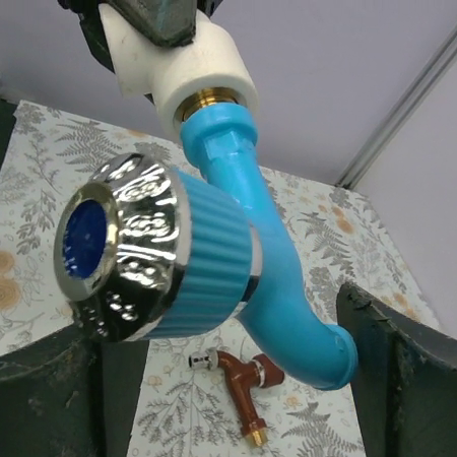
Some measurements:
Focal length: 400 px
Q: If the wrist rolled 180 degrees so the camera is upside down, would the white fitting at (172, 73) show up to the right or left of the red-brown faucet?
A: right
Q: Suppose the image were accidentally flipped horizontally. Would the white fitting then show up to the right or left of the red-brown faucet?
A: right
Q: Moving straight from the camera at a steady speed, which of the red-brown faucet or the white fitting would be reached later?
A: the red-brown faucet
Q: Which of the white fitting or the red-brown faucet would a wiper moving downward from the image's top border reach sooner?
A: the white fitting
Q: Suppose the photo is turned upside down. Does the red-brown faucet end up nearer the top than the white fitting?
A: yes
